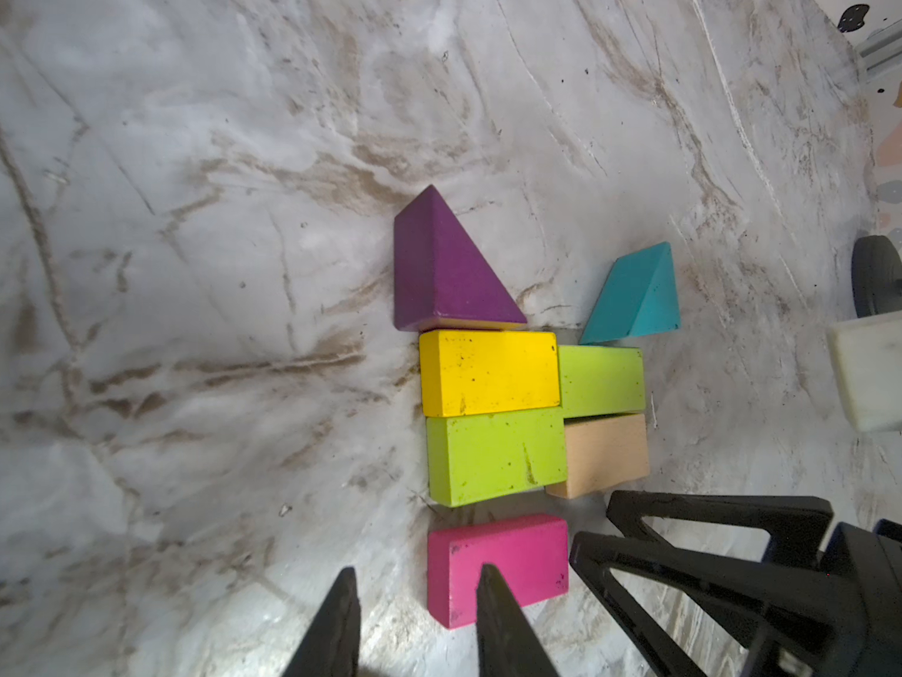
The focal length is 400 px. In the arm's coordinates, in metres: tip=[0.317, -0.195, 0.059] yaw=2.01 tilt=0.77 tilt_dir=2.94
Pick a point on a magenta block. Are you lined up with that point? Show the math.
Magenta block: at (524, 545)
Going straight down, the gripper lands at: (348, 535)
Gap right in the image ~ 0.066 m
Gap up in the image ~ -0.009 m
Image right, in the arm's axes = (cos(yaw), sin(yaw)) = (cos(2.01), sin(2.01)) = (-0.425, 0.905)
Image up, in the arm's axes = (-sin(yaw), cos(yaw)) = (-0.905, -0.425)
Move = gap right * image right + gap up * image up = 0.066 * (-0.425, 0.905) + (-0.009) * (-0.905, -0.425) = (-0.020, 0.064) m
New position = tip + move = (0.317, -0.195) + (-0.020, 0.064) = (0.297, -0.131) m
Length of the move = sqrt((-0.020)**2 + 0.064**2) = 0.067 m
Lined up (within 0.02 m)? 0.067 >= 0.02, so no
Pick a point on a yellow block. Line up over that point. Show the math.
Yellow block: at (484, 371)
Going straight down, the gripper lands at: (348, 535)
Gap right in the image ~ 0.047 m
Gap up in the image ~ 0.054 m
Image right, in the arm's axes = (cos(yaw), sin(yaw)) = (cos(2.01), sin(2.01)) = (-0.425, 0.905)
Image up, in the arm's axes = (-sin(yaw), cos(yaw)) = (-0.905, -0.425)
Move = gap right * image right + gap up * image up = 0.047 * (-0.425, 0.905) + 0.054 * (-0.905, -0.425) = (-0.069, 0.020) m
New position = tip + move = (0.317, -0.195) + (-0.069, 0.020) = (0.248, -0.175) m
Length of the move = sqrt((-0.069)**2 + 0.020**2) = 0.072 m
Lined up to begin with (within 0.02 m)? 0.072 >= 0.02, so no
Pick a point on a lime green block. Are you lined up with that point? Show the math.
Lime green block: at (496, 454)
Going straight down, the gripper lands at: (348, 535)
Gap right in the image ~ 0.052 m
Gap up in the image ~ 0.024 m
Image right, in the arm's axes = (cos(yaw), sin(yaw)) = (cos(2.01), sin(2.01)) = (-0.425, 0.905)
Image up, in the arm's axes = (-sin(yaw), cos(yaw)) = (-0.905, -0.425)
Move = gap right * image right + gap up * image up = 0.052 * (-0.425, 0.905) + 0.024 * (-0.905, -0.425) = (-0.044, 0.037) m
New position = tip + move = (0.317, -0.195) + (-0.044, 0.037) = (0.273, -0.158) m
Length of the move = sqrt((-0.044)**2 + 0.037**2) = 0.057 m
Lined up (within 0.02 m)? 0.057 >= 0.02, so no
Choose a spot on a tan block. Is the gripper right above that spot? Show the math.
Tan block: at (606, 444)
Going straight down, the gripper lands at: (348, 535)
Gap right in the image ~ 0.118 m
Gap up in the image ~ 0.026 m
Image right, in the arm's axes = (cos(yaw), sin(yaw)) = (cos(2.01), sin(2.01)) = (-0.425, 0.905)
Image up, in the arm's axes = (-sin(yaw), cos(yaw)) = (-0.905, -0.425)
Move = gap right * image right + gap up * image up = 0.118 * (-0.425, 0.905) + 0.026 * (-0.905, -0.425) = (-0.074, 0.096) m
New position = tip + move = (0.317, -0.195) + (-0.074, 0.096) = (0.243, -0.099) m
Length of the move = sqrt((-0.074)**2 + 0.096**2) = 0.121 m
Lined up (within 0.02 m)? 0.121 >= 0.02, so no
